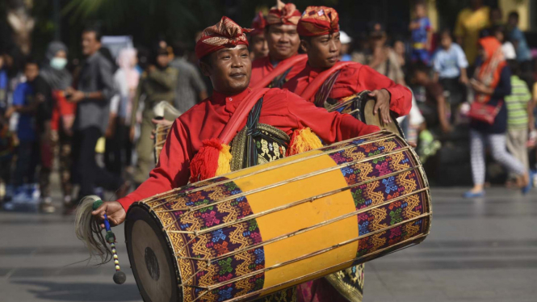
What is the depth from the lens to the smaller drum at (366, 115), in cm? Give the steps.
Edges: (324, 104), (402, 132)
Real span across the line of sight: about 40.8 cm
Span in pixels = sqrt((402 - 324)^2 + (132 - 104)^2) = 83 px
Focal length: about 1680 px
Depth = focal length * real span / span in pixels = 1680 * 40.8 / 83 = 825.8 cm
